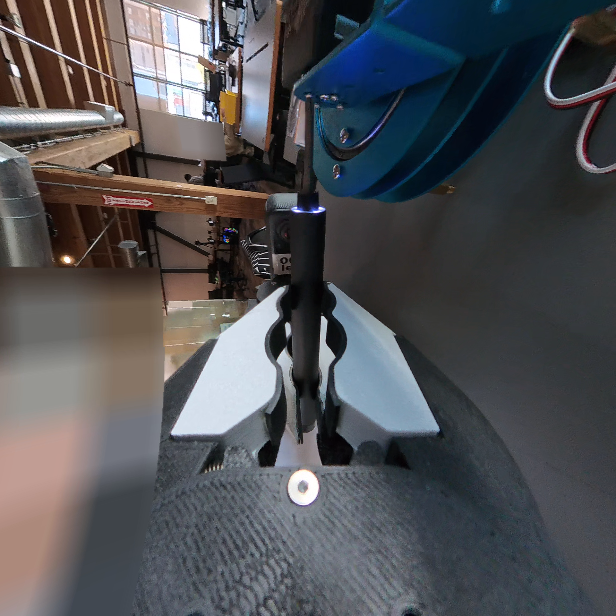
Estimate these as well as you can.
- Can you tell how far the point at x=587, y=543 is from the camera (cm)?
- 10.3 cm.
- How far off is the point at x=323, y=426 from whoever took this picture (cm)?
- 15.8 cm.
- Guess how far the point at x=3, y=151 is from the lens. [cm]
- 179.8 cm.
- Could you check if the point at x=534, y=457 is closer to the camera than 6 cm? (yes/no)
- No.
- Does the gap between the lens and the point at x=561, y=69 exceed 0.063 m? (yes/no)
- Yes.
